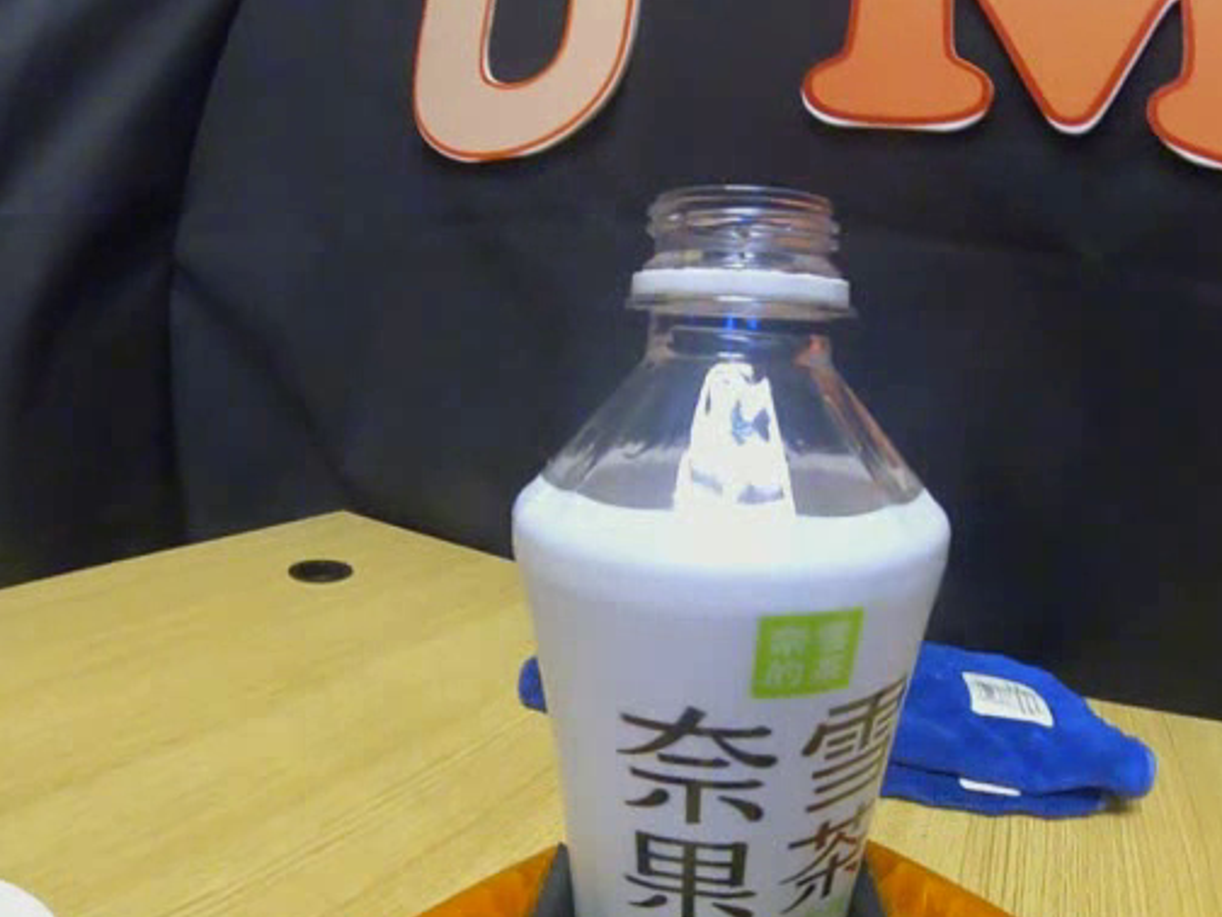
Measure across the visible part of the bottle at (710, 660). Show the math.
Physical span ≈ 4.9 cm
Endpoints: (544, 682), (922, 634)
Span in pixels = √((922 - 544)² + (682 - 634)²) = 381 px
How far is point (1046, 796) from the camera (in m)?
0.343
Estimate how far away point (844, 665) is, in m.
0.090
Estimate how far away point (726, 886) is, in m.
0.099
